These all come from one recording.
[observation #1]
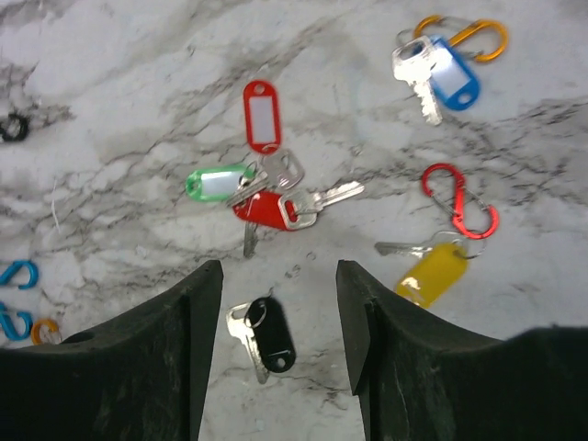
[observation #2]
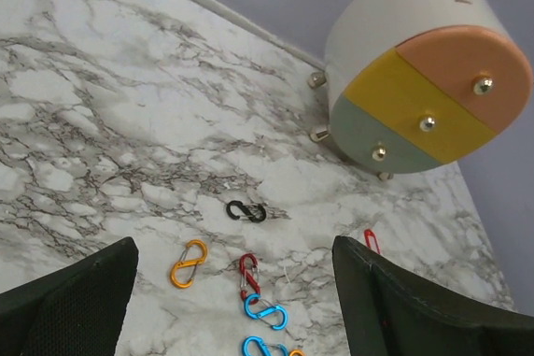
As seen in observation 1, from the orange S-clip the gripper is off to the left.
